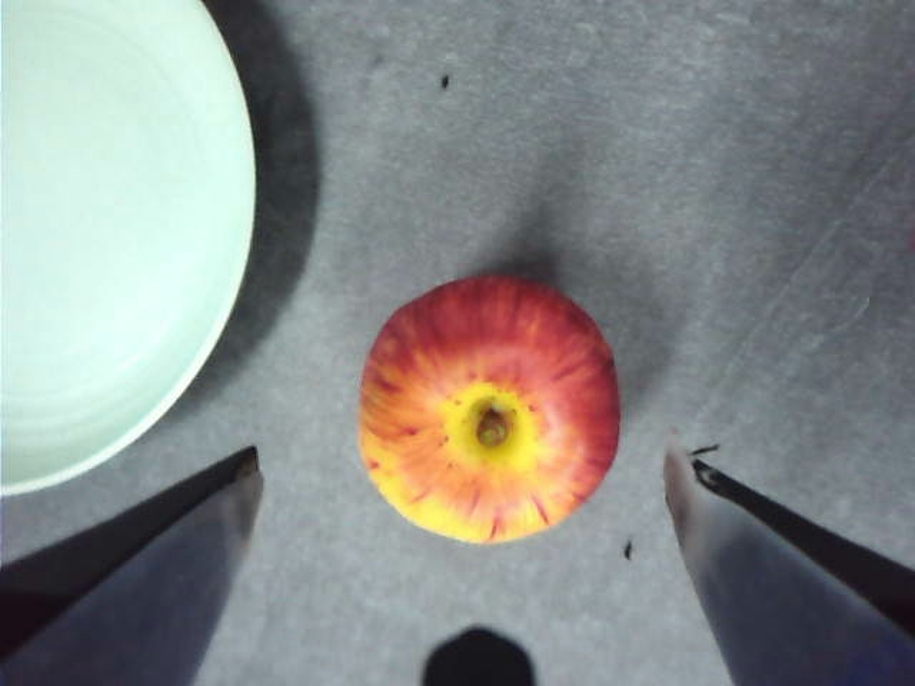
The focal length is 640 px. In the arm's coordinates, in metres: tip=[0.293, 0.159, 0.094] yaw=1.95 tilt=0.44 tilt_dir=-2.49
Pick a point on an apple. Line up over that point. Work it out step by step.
Apple: pixel (491, 403)
Going straight down, the gripper lands at: (479, 453)
Gap right in the image: about 0.004 m
Gap up in the image: about 0.012 m
Image right, in the arm's axes = (cos(yaw), sin(yaw)) = (cos(1.95), sin(1.95)) = (-0.370, 0.929)
Image up, in the arm's axes = (-sin(yaw), cos(yaw)) = (-0.929, -0.370)
Move = gap right * image right + gap up * image up = 0.004 * (-0.370, 0.929) + 0.012 * (-0.929, -0.370) = (-0.013, -0.001) m
Target = tip + move = (0.293, 0.159) + (-0.013, -0.001) = (0.280, 0.158) m
Distance to move = sqrt((-0.013)^2 + (-0.001)^2) = 0.013 m
Lined up before moving (within 0.02 m)? 0.013 < 0.02, so yes
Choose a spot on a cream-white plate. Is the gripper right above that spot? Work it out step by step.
Cream-white plate: pixel (129, 153)
Going straight down, the gripper lands at: (479, 453)
Gap right in the image: about -0.129 m
Gap up in the image: about 0.095 m
Image right, in the arm's axes = (cos(yaw), sin(yaw)) = (cos(1.95), sin(1.95)) = (-0.370, 0.929)
Image up, in the arm's axes = (-sin(yaw), cos(yaw)) = (-0.929, -0.370)
Move = gap right * image right + gap up * image up = -0.129 * (-0.370, 0.929) + 0.095 * (-0.929, -0.370) = (-0.041, -0.155) m
Target = tip + move = (0.293, 0.159) + (-0.041, -0.155) = (0.252, 0.004) m
Distance to move = sqrt((-0.041)^2 + (-0.155)^2) = 0.160 m
Lined up (within 0.02 m)? 0.160 >= 0.02, so no
